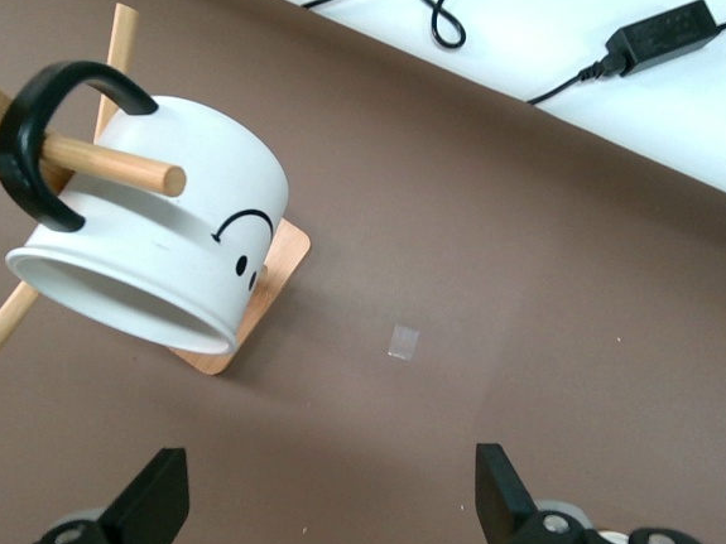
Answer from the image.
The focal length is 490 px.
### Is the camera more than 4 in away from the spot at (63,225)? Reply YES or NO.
YES

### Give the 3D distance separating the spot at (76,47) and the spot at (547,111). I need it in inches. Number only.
19.5

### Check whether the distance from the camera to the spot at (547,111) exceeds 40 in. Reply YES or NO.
NO

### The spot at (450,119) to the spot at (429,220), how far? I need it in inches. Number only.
4.4

